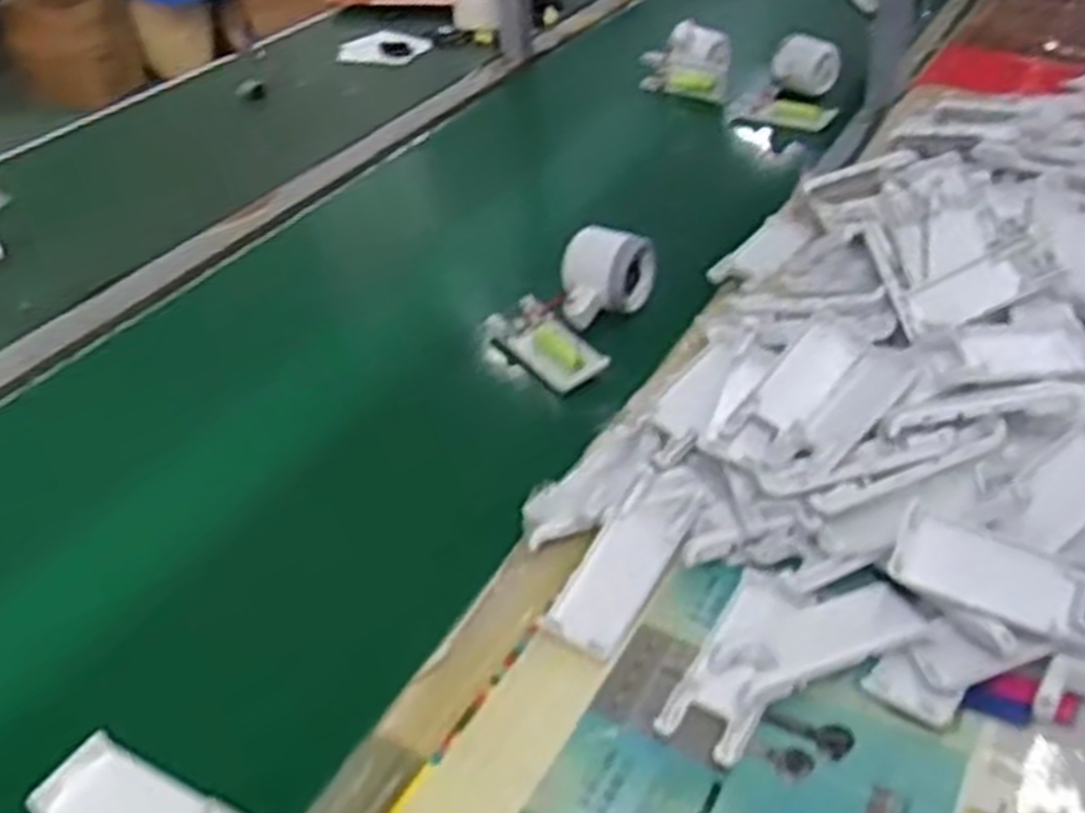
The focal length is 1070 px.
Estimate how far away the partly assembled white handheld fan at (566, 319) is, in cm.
77.6
